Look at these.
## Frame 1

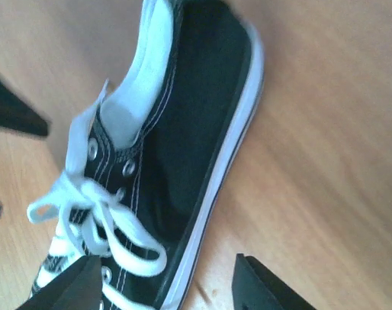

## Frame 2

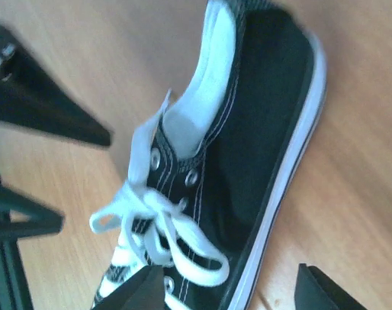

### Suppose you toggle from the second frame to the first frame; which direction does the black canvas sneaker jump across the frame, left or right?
left

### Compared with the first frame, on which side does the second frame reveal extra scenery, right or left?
left

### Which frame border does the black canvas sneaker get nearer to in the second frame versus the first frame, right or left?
right

